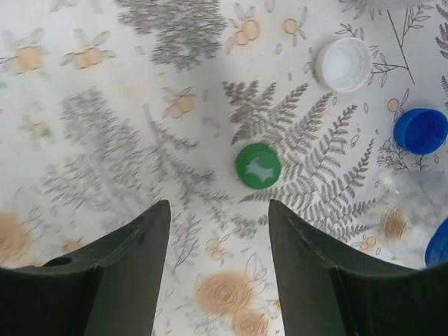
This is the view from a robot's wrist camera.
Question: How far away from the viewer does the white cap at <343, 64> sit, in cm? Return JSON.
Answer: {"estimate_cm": 18.4}

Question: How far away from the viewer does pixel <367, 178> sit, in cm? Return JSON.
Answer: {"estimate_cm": 21.6}

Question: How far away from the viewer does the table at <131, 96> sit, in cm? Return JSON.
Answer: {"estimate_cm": 18.5}

